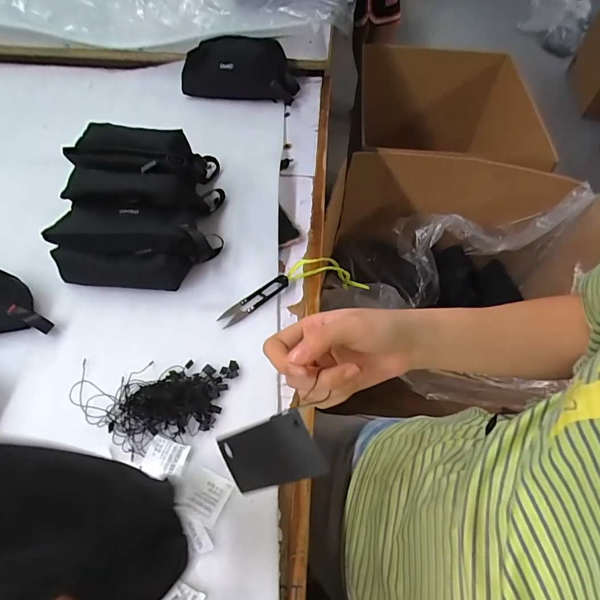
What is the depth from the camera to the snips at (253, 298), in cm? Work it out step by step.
Opposite edges: (219, 321), (286, 275)
True size parallel to the image plane: about 10.3 cm
Apparent size = sqrt((286 - 219)^2 + (321 - 275)^2) = 81 px
Focal length: about 380 px
Distance = focal length * true size / apparent size = 380 * 10.3 / 81 = 48.3 cm
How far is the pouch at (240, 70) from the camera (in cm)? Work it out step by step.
Opposite edges: (181, 75), (299, 85)
True size parallel to the image plane: about 22.3 cm
Apparent size = sqrt((299 - 181)^2 + (85 - 75)^2) = 118 px
Distance = focal length * true size / apparent size = 380 * 22.3 / 118 = 71.8 cm
